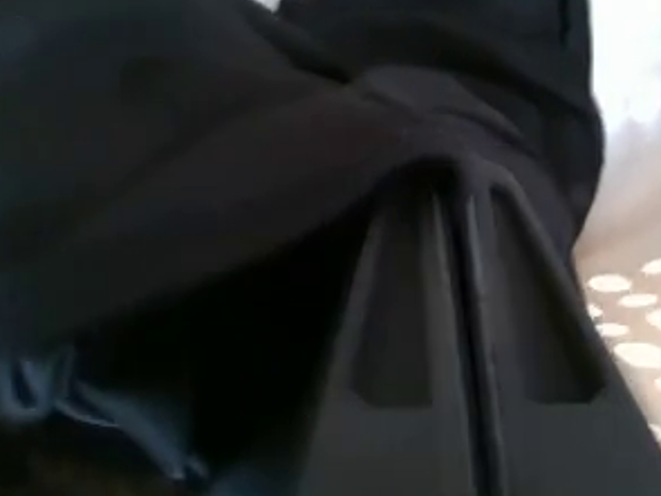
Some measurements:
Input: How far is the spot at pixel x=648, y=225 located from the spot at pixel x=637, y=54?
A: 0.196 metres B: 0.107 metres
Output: B
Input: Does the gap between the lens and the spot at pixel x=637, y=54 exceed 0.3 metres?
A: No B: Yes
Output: B
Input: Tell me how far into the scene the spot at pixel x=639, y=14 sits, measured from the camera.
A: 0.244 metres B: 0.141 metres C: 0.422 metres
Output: C
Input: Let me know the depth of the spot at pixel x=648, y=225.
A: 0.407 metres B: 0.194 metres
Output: A
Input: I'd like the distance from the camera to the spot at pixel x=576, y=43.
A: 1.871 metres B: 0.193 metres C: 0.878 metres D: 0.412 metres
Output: D
